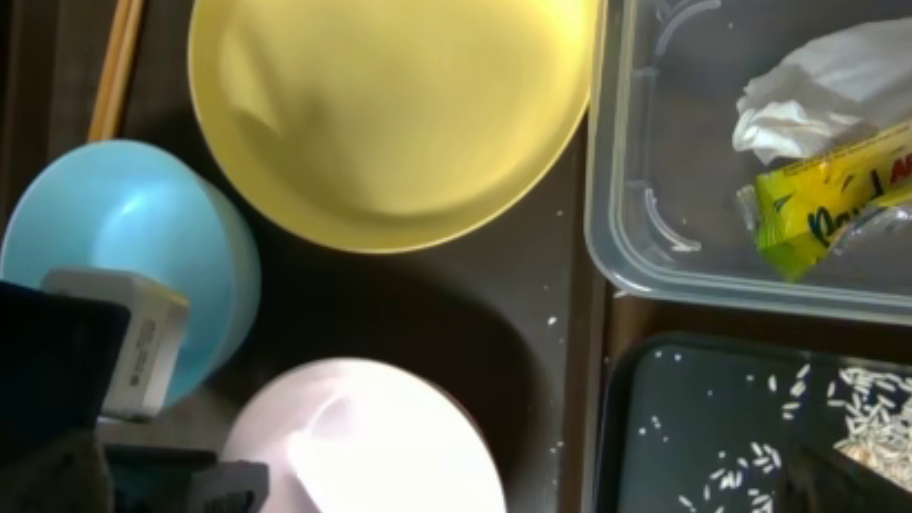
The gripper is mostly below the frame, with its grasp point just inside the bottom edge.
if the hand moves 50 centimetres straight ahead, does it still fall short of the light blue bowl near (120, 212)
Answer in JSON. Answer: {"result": false}
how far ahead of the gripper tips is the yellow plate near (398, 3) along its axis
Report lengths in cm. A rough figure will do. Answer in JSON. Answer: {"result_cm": 26}
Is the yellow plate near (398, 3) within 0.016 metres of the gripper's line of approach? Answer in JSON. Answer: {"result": false}
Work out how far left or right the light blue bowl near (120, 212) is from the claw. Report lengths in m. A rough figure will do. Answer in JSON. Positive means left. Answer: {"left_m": 0.16}
